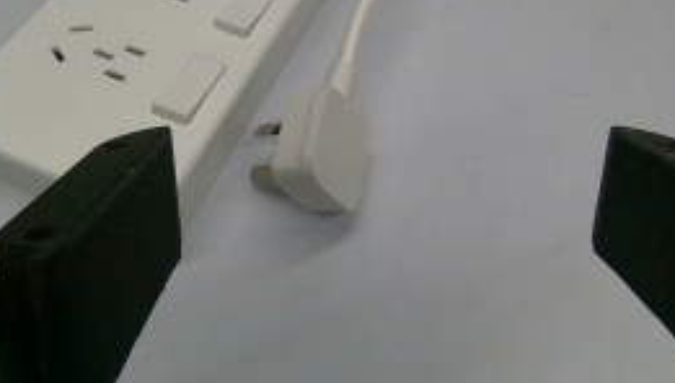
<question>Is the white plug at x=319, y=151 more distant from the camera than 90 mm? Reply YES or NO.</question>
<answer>YES</answer>
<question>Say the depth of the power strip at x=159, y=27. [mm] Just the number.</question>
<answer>210</answer>
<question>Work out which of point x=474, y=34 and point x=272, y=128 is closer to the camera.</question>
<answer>point x=272, y=128</answer>
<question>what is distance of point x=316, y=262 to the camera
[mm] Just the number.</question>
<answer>196</answer>
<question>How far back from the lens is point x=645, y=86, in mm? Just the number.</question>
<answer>245</answer>
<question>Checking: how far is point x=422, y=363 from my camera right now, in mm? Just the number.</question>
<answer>183</answer>
